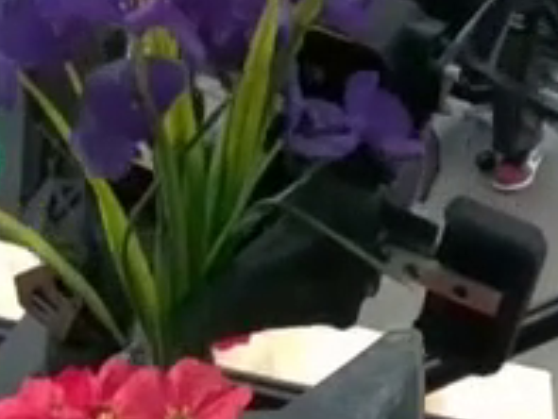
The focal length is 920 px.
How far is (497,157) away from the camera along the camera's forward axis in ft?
9.45

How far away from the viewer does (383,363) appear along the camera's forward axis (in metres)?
0.10

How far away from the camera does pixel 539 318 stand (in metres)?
0.56

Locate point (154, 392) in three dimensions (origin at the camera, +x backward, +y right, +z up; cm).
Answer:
(-29.1, -3.6, -5.5)

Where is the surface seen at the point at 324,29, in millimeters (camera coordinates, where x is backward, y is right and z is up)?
(-327, 17, 63)

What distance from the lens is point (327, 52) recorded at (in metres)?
0.33

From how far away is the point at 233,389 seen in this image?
0.29m

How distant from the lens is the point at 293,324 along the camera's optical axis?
33.9cm

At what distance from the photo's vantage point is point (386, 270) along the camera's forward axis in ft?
1.10

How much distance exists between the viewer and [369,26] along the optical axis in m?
0.33

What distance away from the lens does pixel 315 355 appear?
77.8 cm

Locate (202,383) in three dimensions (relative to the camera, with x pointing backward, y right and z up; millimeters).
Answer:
(-291, -22, -53)
